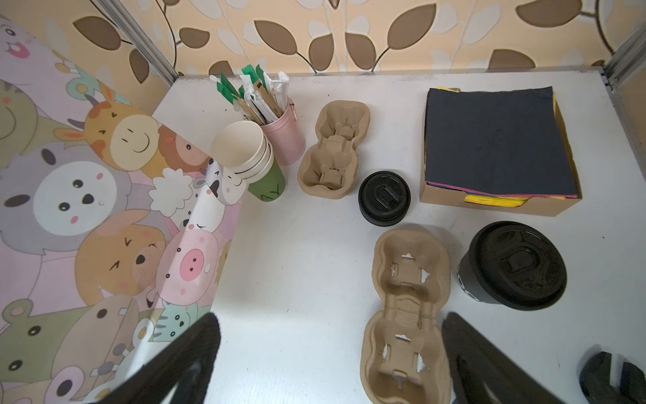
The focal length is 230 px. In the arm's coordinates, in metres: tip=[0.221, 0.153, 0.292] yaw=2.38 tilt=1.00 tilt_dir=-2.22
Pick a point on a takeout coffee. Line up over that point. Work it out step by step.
Takeout coffee: at (512, 266)
Where the gripper would land: (361, 332)
Error right in the picture ≈ 0.168 m
Error up in the picture ≈ 0.054 m
Picture right, in the arm's axes = (cos(yaw), sin(yaw)) = (cos(2.38), sin(2.38)) = (-0.724, 0.690)
Picture up, in the arm's axes = (-sin(yaw), cos(yaw)) = (-0.690, -0.724)
Move = error right × picture right + error up × picture up = 0.168 × (-0.724, 0.690) + 0.054 × (-0.690, -0.724) = (-0.159, 0.077) m
Target = tip + move = (0.221, 0.153) + (-0.159, 0.077) = (0.062, 0.230) m
Distance to move = √((-0.159)² + 0.077²) = 0.177 m
Lined up before moving (within 0.02 m)? 0.177 ≥ 0.02, so no
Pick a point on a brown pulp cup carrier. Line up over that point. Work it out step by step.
Brown pulp cup carrier: at (407, 315)
Where the gripper would land: (361, 332)
Error right in the picture ≈ 0.065 m
Error up in the picture ≈ 0.018 m
Picture right, in the arm's axes = (cos(yaw), sin(yaw)) = (cos(2.38), sin(2.38)) = (-0.724, 0.690)
Picture up, in the arm's axes = (-sin(yaw), cos(yaw)) = (-0.690, -0.724)
Move = error right × picture right + error up × picture up = 0.065 × (-0.724, 0.690) + 0.018 × (-0.690, -0.724) = (-0.059, 0.032) m
Target = tip + move = (0.221, 0.153) + (-0.059, 0.032) = (0.162, 0.185) m
Distance to move = √((-0.059)² + 0.032²) = 0.067 m
Lined up before moving (within 0.02 m)? 0.067 ≥ 0.02, so no
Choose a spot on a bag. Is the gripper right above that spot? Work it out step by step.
Bag: at (87, 227)
Where the gripper would land: (361, 332)
Error right in the picture ≈ -0.217 m
Error up in the picture ≈ 0.074 m
Picture right, in the arm's axes = (cos(yaw), sin(yaw)) = (cos(2.38), sin(2.38)) = (-0.724, 0.690)
Picture up, in the arm's axes = (-sin(yaw), cos(yaw)) = (-0.690, -0.724)
Move = error right × picture right + error up × picture up = -0.217 × (-0.724, 0.690) + 0.074 × (-0.690, -0.724) = (0.106, -0.203) m
Target = tip + move = (0.221, 0.153) + (0.106, -0.203) = (0.327, -0.050) m
Distance to move = √(0.106² + (-0.203)²) = 0.229 m
Lined up (within 0.02 m)? 0.229 ≥ 0.02, so no
